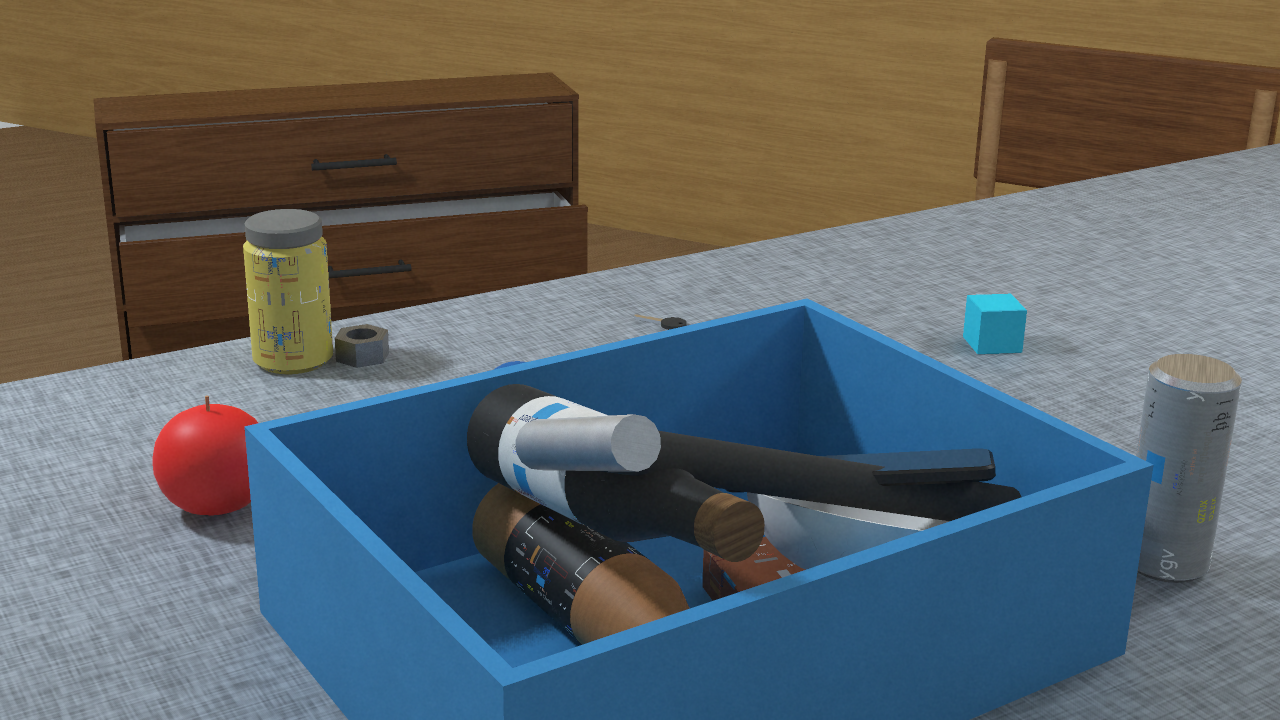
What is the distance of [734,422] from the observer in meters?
1.101

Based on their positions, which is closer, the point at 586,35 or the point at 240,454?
the point at 240,454

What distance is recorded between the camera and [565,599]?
0.896 meters

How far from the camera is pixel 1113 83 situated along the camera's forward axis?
2358 mm

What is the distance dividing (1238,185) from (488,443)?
3.880 feet

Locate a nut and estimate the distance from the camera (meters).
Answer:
(362, 345), 1.291 meters

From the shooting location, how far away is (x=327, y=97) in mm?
2558

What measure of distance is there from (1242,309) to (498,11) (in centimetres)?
305.9

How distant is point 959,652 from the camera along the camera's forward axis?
843 mm

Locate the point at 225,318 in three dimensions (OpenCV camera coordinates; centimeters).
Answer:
(-64.7, -6.5, 254.5)

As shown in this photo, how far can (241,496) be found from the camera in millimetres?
1043

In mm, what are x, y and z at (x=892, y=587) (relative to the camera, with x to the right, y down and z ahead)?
(123, 111, 796)

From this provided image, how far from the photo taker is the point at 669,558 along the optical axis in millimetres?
1015

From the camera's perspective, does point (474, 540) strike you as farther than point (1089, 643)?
Yes

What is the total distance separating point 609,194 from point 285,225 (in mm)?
3053

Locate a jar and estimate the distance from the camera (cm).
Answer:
(288,291), 124.9 cm

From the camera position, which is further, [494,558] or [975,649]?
[494,558]

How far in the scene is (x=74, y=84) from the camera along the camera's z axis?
5017 mm

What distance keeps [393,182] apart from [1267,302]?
1.457m
